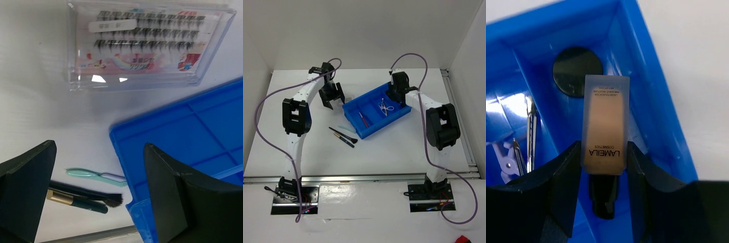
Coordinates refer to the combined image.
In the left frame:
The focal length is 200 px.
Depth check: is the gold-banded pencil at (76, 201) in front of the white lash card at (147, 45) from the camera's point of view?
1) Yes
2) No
2) No

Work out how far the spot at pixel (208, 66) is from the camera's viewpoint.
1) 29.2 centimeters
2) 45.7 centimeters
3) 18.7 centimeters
3) 18.7 centimeters

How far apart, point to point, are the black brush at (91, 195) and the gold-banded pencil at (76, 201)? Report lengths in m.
0.024 meters

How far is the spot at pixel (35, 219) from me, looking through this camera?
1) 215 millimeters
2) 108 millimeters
2) 108 millimeters

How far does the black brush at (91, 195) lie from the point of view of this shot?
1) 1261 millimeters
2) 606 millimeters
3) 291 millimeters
3) 291 millimeters

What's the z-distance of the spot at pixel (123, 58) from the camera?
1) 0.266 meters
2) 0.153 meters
2) 0.153 meters

